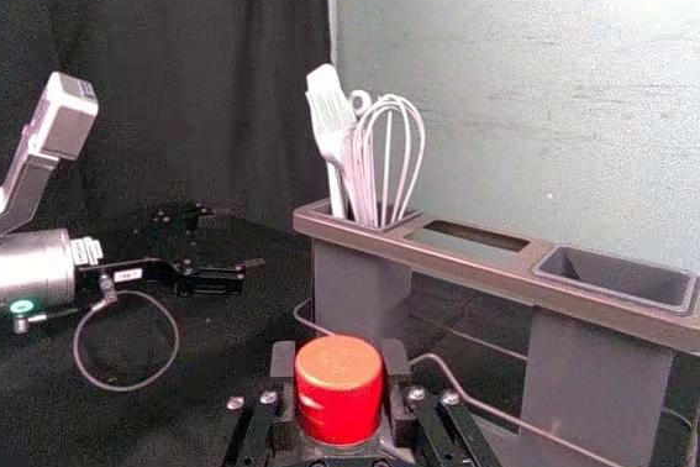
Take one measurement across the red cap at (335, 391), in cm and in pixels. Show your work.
Physical size: about 2.6 cm
Edge pixels: (296, 391), (384, 391)
Apparent size = 384 - 296 = 88 px
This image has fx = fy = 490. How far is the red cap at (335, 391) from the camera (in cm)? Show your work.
Depth = focal length * physical size / apparent size = 490 * 2.6 / 88 = 14.5 cm
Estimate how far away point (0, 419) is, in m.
0.382
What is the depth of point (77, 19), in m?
0.739
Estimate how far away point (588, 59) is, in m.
0.699
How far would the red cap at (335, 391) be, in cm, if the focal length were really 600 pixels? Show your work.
Depth = focal length * physical size / apparent size = 600 * 2.6 / 88 = 17.7 cm
